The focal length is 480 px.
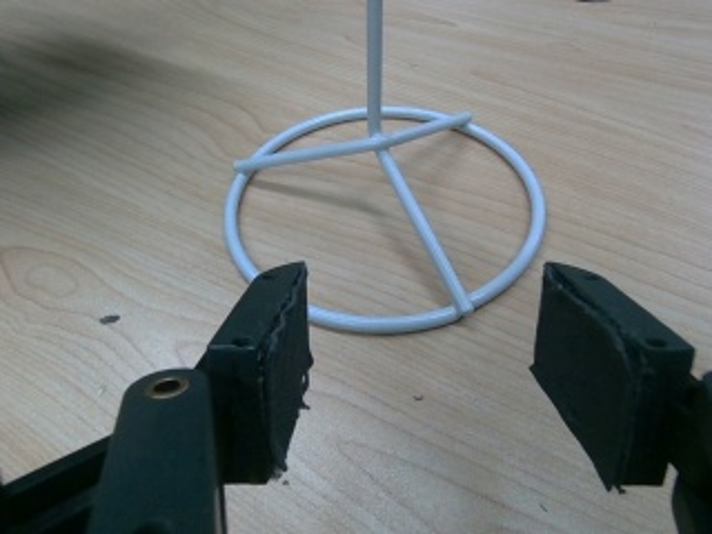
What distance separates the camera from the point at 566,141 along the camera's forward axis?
0.23 meters

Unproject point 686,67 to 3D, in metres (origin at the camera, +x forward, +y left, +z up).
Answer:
(0.269, -0.192, 0.116)

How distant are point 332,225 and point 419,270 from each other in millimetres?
42

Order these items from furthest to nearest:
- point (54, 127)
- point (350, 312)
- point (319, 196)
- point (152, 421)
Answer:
point (54, 127), point (319, 196), point (350, 312), point (152, 421)

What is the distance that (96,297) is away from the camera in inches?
7.27

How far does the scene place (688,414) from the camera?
0.219 feet

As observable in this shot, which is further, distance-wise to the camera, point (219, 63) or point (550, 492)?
point (219, 63)

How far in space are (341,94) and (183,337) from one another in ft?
0.53

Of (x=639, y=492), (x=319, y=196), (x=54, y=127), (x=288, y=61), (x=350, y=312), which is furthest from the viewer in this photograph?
(x=288, y=61)

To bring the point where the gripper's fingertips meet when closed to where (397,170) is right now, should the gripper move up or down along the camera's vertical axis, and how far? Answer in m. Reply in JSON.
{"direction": "up", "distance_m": 0.046}

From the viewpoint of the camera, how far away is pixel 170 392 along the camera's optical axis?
68mm

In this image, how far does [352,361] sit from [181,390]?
0.10m

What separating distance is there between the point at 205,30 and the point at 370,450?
0.30m

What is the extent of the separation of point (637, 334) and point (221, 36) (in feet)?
1.07

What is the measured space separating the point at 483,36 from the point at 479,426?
0.26 meters

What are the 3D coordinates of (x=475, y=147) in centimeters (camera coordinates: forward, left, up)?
(22.9, -5.7, 5.7)

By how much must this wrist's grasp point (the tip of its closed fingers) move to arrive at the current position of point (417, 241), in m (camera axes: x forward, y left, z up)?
(0.081, -0.010, 0.019)

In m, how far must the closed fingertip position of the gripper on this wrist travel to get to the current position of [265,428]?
0.05

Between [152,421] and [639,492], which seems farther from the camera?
[639,492]

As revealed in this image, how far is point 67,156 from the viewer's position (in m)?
0.24

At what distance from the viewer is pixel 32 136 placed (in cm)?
25.6

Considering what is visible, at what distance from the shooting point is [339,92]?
26.8cm

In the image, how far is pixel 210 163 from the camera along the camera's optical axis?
0.764 feet

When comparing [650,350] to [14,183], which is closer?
[650,350]

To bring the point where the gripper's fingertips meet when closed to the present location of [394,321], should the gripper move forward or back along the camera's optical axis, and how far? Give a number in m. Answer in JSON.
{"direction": "forward", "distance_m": 0.053}

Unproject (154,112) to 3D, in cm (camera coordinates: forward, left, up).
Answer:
(26.5, 10.8, 8.3)

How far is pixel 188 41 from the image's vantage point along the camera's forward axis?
0.32m
